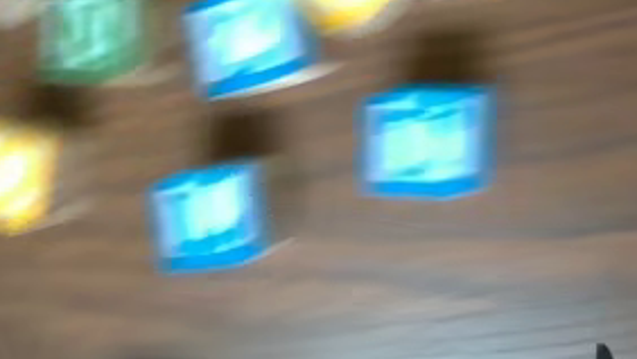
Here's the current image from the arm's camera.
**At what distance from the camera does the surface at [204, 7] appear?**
Roughly 0.227 m.

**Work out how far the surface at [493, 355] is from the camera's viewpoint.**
Roughly 0.245 m.

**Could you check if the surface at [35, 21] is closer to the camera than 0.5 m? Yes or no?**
Yes.

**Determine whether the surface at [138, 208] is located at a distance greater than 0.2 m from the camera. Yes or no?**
Yes.

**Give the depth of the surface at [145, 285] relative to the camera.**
Roughly 0.280 m.

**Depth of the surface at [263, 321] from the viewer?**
Roughly 0.267 m.

